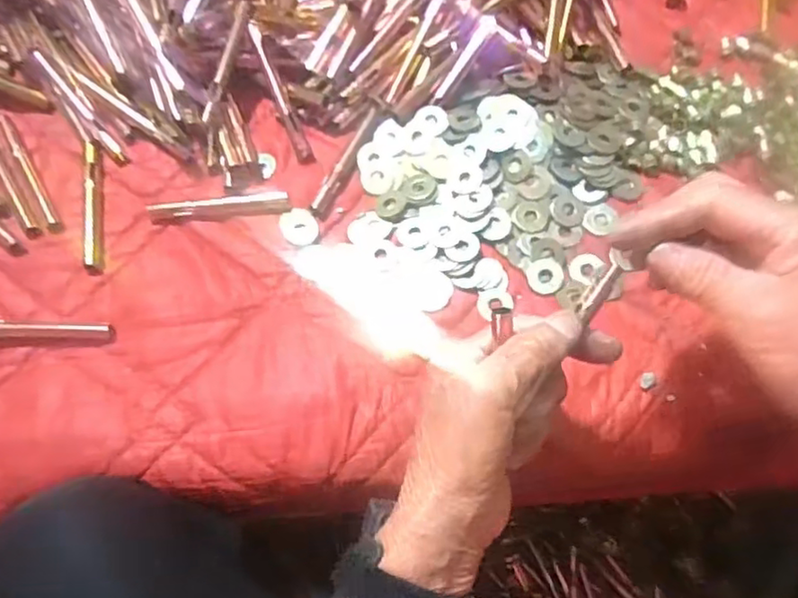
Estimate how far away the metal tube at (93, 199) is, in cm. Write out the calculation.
Edge pixels: (90, 141), (93, 275)
True span ≈ 8.4 cm
Span in pixels = sqrt((93 - 90)^2 + (275 - 141)^2) = 134 px
Focal length ≈ 650 px
Distance from the camera = focal length * true span / span in pixels = 650 * 8.4 / 134 = 40.7 cm
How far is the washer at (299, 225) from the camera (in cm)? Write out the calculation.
Edge pixels: (279, 227), (320, 227)
True span ≈ 2.6 cm
Span in pixels = 320 - 279 = 41 px
Distance from the camera = focal length * true span / span in pixels = 650 * 2.6 / 41 = 41.2 cm
